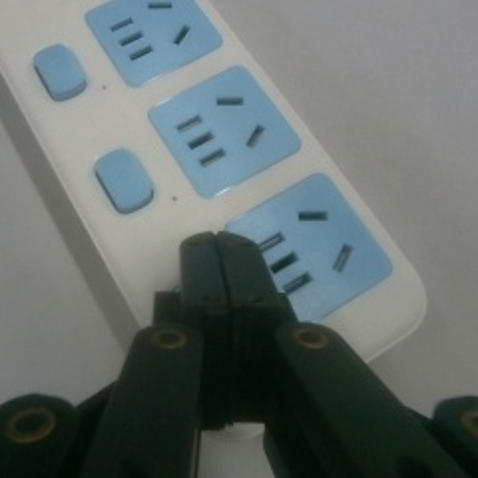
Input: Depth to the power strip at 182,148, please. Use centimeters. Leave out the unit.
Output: 12.2
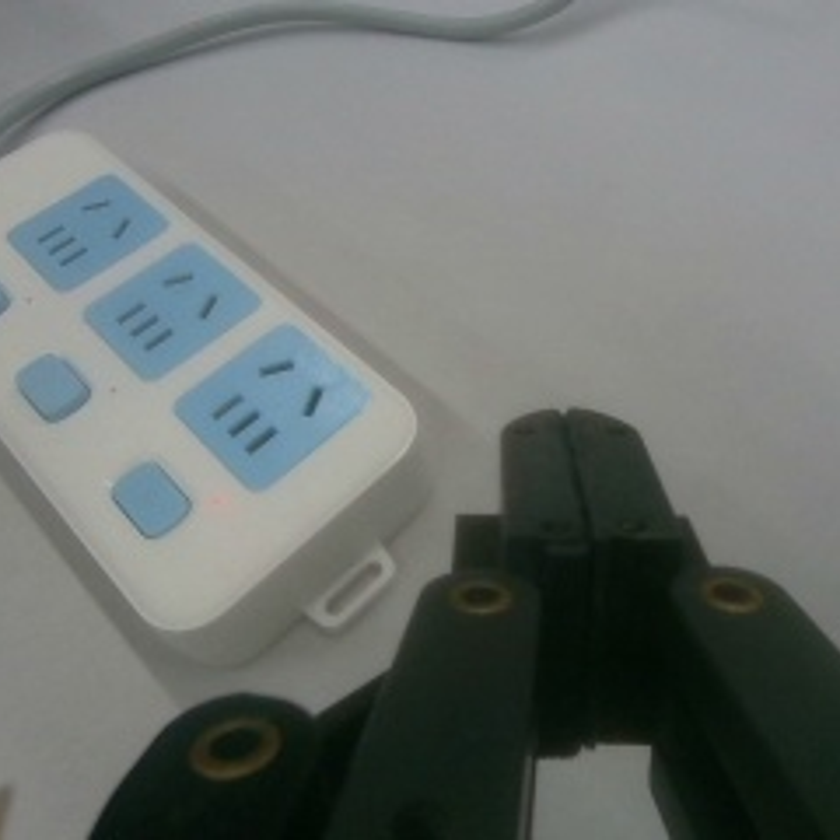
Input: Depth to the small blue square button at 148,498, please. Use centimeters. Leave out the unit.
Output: 16.0
